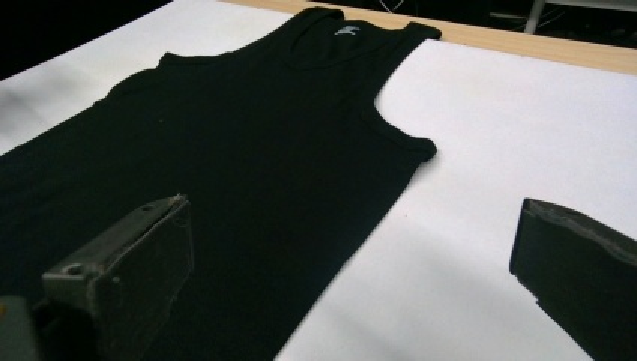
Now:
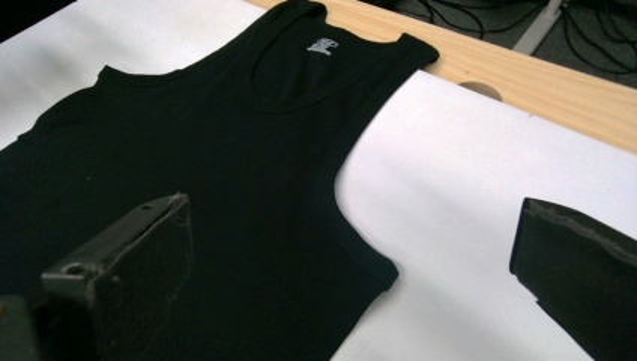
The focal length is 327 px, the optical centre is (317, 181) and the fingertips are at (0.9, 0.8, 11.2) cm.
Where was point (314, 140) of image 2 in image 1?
[352, 80]
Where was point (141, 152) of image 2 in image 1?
[205, 101]
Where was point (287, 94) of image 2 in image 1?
[323, 58]
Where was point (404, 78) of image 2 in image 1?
[418, 43]
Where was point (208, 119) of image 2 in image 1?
[259, 78]
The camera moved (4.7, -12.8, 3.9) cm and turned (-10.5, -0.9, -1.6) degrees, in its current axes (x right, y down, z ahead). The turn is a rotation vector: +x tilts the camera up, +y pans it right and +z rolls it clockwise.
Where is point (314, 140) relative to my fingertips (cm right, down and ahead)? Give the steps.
Match in image 1: (352, 80)
Lens distortion: small
Corrected for the turn = (352, 80) rotated by (10.5, 0.9, 1.6) degrees = (364, 11)
Parallax in y = 11 - 140 = -129 px
Pixels from centre = 11 - 181 = -170 px
Depth = (focal length * move down - pixels from centre * move ahead) / parallax = (327 * (-12.8) - (-170) * 3.9) / (-129) = (-4185.6 - (-663)) / (-129) = -3522.6 / (-129) = 27.3 cm
Right of the camera = (x - centre x) * depth / focal length = (314 - 317) * 27.3 / 327 = -0.3 cm
Down from the camera = (y - centre y) * depth / focal length = (140 - 181) * 27.3 / 327 = -3.4 cm
From the fingertips = (right, down, depth) - fingertips = (-0.3, -3.4, 27.3) - (0.9, 0.8, 11.2) = (-1.2, -4.2, 16.1) cm
Between the fingers? no
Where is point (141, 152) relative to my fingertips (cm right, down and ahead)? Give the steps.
Match in image 1: (205, 101)
Lens distortion: small
Corrected for the turn = (205, 101) rotated by (10.5, 0.9, 1.6) degrees = (207, 31)
Parallax in y = 31 - 152 = -121 px
Pixels from centre = 31 - 181 = -150 px
Depth = (focal length * move down - pixels from centre * move ahead) / parallax = (327 * (-12.8) - (-150) * 3.9) / (-121) = (-4185.6 - (-585)) / (-121) = -3600.6 / (-121) = 29.8 cm
Right of the camera = (x - centre x) * depth / focal length = (141 - 317) * 29.8 / 327 = -16.0 cm
Down from the camera = (y - centre y) * depth / focal length = (152 - 181) * 29.8 / 327 = -2.6 cm
From the fingertips = (right, down, depth) - fingertips = (-16.0, -2.6, 29.8) - (0.9, 0.8, 11.2) = (-16.9, -3.4, 18.6) cm
Between the fingers? no
